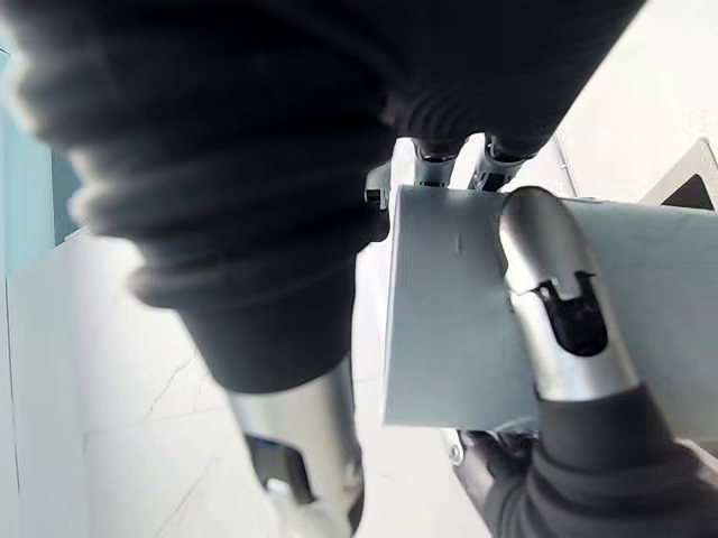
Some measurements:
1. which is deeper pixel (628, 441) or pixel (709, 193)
Between pixel (628, 441) and pixel (709, 193), the one lying at greater depth is pixel (709, 193).
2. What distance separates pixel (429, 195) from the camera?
The distance from the camera to pixel (429, 195) comes out to 11.3cm.
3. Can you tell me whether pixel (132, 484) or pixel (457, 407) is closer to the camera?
Of pixel (132, 484) and pixel (457, 407), nearest the camera position is pixel (457, 407).
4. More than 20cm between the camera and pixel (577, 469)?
nope
